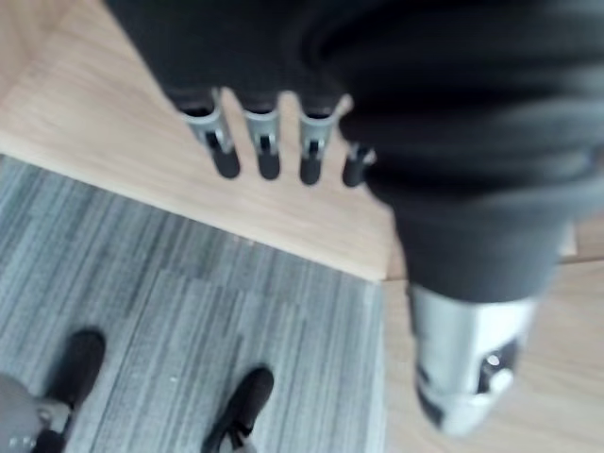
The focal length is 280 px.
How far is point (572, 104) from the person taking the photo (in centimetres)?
3.3

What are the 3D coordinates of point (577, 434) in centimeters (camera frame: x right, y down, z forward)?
(36.8, 27.8, 38.1)

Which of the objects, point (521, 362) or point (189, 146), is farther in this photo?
point (189, 146)

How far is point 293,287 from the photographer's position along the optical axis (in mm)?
689

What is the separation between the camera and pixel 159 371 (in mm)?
530

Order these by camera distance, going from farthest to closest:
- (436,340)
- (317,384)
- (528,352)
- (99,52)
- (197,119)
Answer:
(317,384), (99,52), (528,352), (197,119), (436,340)

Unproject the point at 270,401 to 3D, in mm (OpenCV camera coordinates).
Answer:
(-84, 363, 614)

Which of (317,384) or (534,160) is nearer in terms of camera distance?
(534,160)

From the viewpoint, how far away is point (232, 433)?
525 millimetres

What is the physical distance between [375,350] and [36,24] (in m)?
0.922

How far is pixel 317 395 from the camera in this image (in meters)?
0.666

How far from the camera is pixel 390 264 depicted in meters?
0.755

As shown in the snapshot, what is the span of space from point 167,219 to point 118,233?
88 mm

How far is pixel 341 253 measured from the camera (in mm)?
703

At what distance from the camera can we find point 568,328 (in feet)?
1.350

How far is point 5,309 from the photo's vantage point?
449mm

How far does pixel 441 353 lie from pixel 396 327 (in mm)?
690

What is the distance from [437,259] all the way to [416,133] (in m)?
0.025

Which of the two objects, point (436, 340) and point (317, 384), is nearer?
point (436, 340)

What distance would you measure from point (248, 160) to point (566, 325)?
24.43 inches

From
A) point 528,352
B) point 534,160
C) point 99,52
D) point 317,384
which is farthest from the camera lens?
point 317,384

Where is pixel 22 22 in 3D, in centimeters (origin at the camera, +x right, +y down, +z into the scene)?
(-40.0, -29.3, 38.7)

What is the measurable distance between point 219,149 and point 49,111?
21.00 inches
